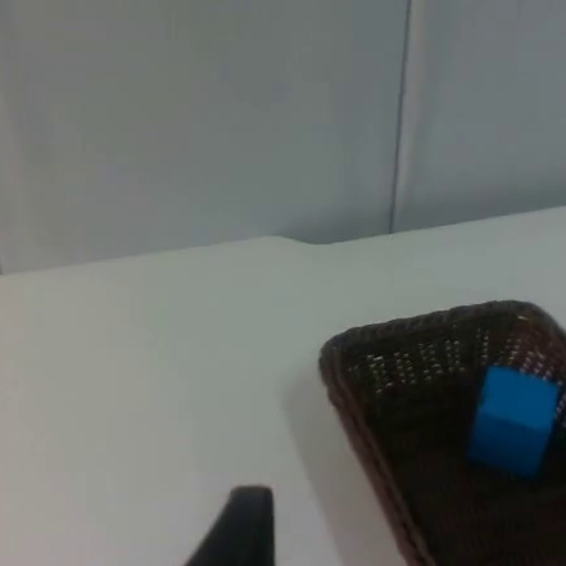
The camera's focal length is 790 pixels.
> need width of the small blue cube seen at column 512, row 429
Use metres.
0.048 metres
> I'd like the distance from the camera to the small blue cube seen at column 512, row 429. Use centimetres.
It's 52.9 centimetres away.
